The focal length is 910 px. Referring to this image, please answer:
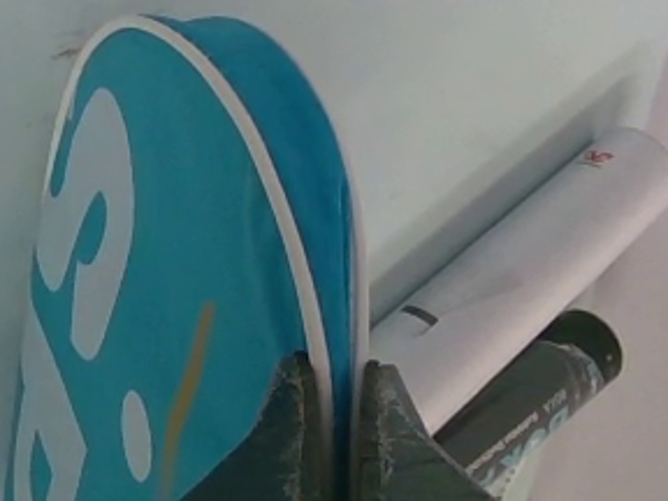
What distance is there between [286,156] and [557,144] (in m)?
0.451

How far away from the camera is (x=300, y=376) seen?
0.433 feet

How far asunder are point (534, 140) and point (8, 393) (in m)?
0.347

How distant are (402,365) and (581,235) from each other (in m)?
0.145

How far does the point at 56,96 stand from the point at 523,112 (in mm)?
307

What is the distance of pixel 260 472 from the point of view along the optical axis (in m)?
0.096

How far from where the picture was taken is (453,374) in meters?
0.490

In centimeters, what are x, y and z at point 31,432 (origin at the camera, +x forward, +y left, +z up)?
(31.2, 10.4, -6.3)

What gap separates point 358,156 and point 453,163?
0.085 m

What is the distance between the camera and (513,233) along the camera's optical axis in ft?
1.757

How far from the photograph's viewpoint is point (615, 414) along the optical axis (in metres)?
0.813

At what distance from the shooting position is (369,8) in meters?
0.387

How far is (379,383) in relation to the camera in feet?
0.422

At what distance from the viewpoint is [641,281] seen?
743mm

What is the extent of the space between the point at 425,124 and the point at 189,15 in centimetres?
17.0

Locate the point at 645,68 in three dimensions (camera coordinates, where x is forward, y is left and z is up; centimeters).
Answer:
(62.4, -21.6, 12.6)

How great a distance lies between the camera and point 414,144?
461 mm

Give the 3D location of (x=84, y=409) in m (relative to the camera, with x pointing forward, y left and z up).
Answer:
(0.263, 0.072, -0.046)
